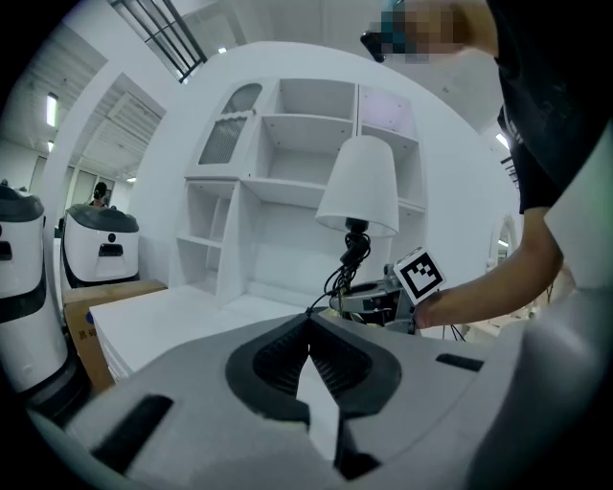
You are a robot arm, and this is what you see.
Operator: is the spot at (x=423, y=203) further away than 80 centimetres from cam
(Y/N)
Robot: N.
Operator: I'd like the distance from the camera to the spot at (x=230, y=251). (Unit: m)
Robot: 0.51 metres.
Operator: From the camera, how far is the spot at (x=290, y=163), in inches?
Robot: 28 inches.
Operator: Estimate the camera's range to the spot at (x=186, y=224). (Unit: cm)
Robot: 53 centimetres.
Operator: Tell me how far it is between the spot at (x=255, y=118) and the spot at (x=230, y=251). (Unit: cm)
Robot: 56 centimetres.
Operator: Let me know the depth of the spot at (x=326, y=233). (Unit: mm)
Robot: 697 millimetres.
